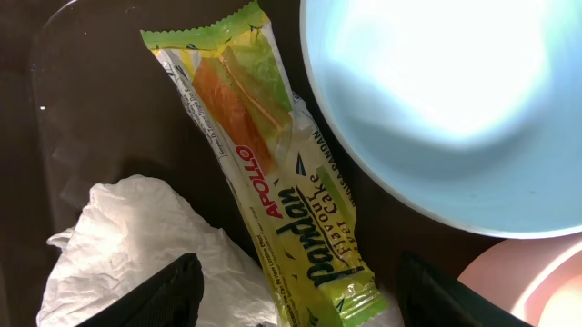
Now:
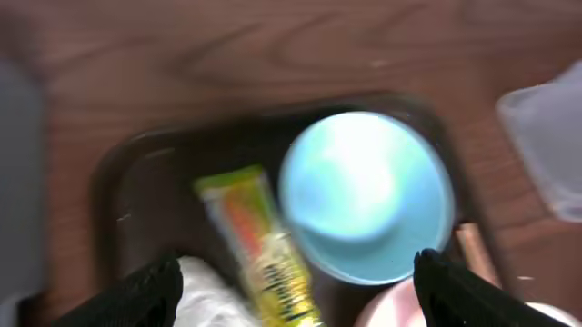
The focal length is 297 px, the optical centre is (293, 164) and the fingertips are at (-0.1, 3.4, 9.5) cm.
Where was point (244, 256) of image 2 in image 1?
[239, 172]
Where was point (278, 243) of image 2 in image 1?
[304, 148]
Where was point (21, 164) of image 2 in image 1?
out of view
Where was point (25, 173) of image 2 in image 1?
out of view
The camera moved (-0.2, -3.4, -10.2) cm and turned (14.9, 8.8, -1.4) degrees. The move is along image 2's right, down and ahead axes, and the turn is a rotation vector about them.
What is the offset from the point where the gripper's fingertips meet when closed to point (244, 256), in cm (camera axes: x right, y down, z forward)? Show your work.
Same point in image 1: (239, 172)
Lens distortion: small
With the camera's turn undone = (239, 172) rotated by (-14.9, -8.8, 1.4) degrees = (185, 252)
Parallax in x = 185 - 244 = -59 px
Pixels from centre = 185 - 293 = -108 px
Depth = (focal length * move right - pixels from centre * move ahead) / parallax = (297 * (-0.2) - (-108) * (-10.2)) / (-59) = (-59.4 - 1101.6) / (-59) = -1161 / (-59) = 19.7 cm
Right of the camera = (x - centre x) * depth / focal length = (244 - 293) * 19.7 / 297 = -3.3 cm
Down from the camera = (y - centre y) * depth / focal length = (256 - 164) * 19.7 / 297 = 6.1 cm
Offset = (right, down, depth) - fingertips = (-3.3, 6.1, 19.7) - (-0.1, 3.4, 9.5) = (-3.2, 2.7, 10.2) cm
If I closed now, would that point be between the fingertips? no
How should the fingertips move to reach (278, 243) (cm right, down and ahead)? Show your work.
Same point in image 1: (304, 148)
Lens distortion: small
With the camera's turn undone = (304, 148) rotated by (-14.9, -8.8, 1.4) degrees = (257, 226)
Parallax in x = 257 - 278 = -21 px
Pixels from centre = 257 - 293 = -36 px
Depth = (focal length * move right - pixels from centre * move ahead) / parallax = (297 * (-0.2) - (-36) * (-10.2)) / (-21) = (-59.4 - 367.2) / (-21) = -426.6 / (-21) = 20.3 cm
Right of the camera = (x - centre x) * depth / focal length = (278 - 293) * 20.3 / 297 = -1.0 cm
Down from the camera = (y - centre y) * depth / focal length = (243 - 164) * 20.3 / 297 = 5.4 cm
Offset = (right, down, depth) - fingertips = (-1.0, 5.4, 20.3) - (-0.1, 3.4, 9.5) = (-0.9, 2.0, 10.8) cm
If I closed now, would that point be between the fingertips? no
